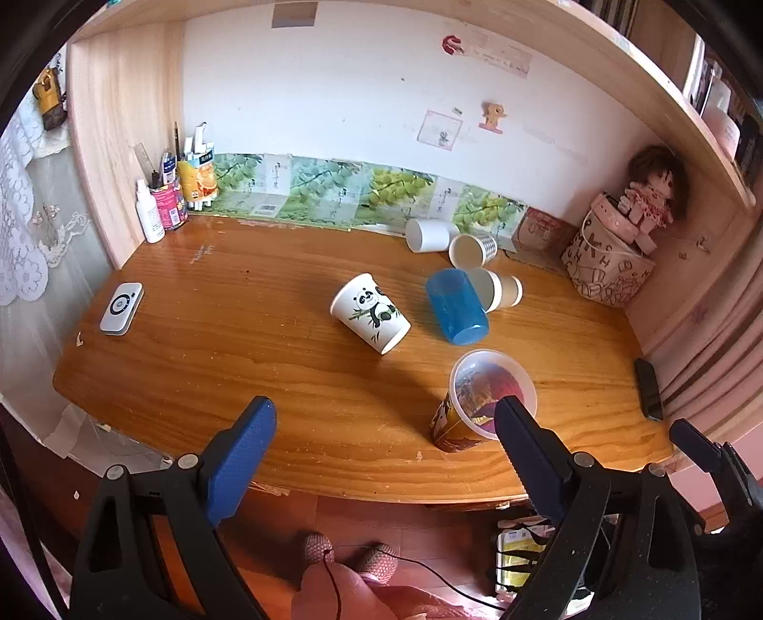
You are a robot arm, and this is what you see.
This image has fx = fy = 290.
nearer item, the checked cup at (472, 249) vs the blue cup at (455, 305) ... The blue cup
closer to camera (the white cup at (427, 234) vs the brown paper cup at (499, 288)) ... The brown paper cup
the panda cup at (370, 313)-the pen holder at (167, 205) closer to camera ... The panda cup
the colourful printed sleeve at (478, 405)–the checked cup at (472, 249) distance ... 11.3 inches
